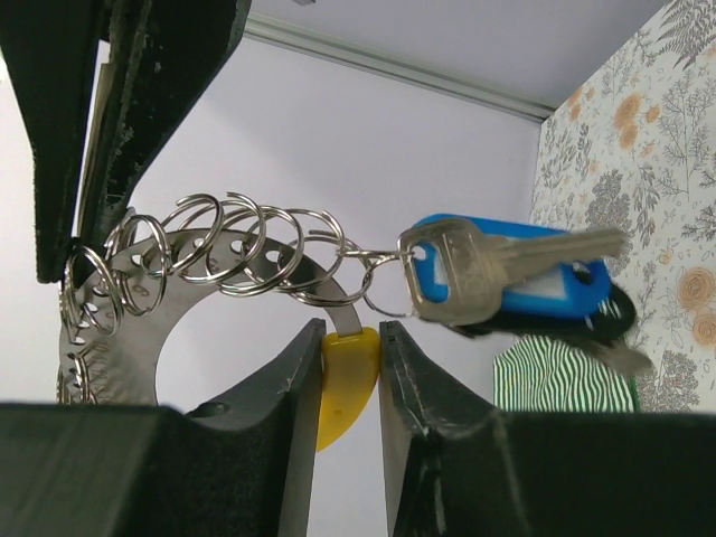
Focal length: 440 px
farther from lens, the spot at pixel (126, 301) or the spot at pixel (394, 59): spot at pixel (394, 59)
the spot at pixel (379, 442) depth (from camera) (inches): 26.6
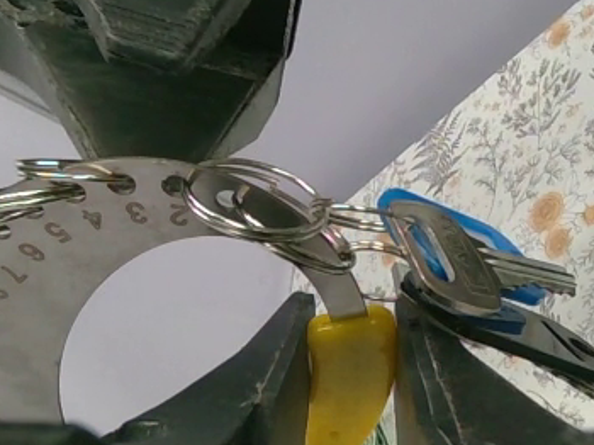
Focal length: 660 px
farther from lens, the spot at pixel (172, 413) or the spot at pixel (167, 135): spot at pixel (167, 135)
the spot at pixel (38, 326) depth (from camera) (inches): 4.7
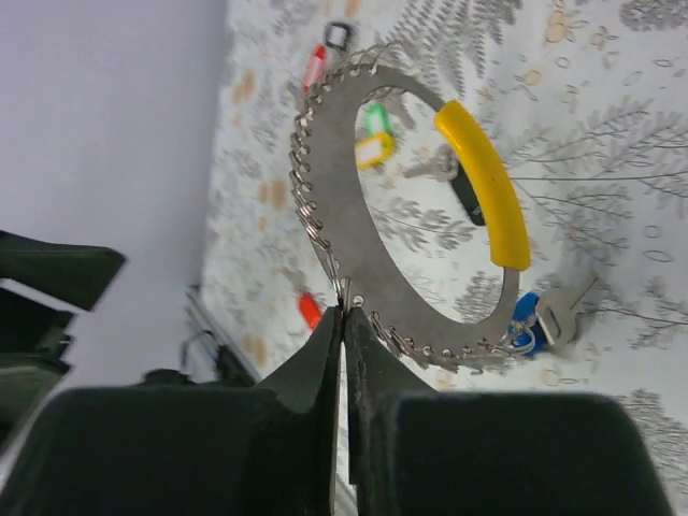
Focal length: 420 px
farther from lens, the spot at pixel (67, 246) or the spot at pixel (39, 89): spot at pixel (39, 89)
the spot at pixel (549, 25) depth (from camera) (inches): 8.9
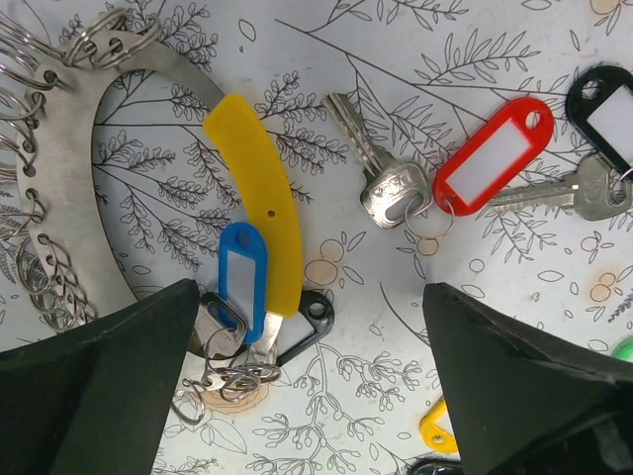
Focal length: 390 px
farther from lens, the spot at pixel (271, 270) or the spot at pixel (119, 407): spot at pixel (271, 270)
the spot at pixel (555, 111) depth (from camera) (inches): 5.2
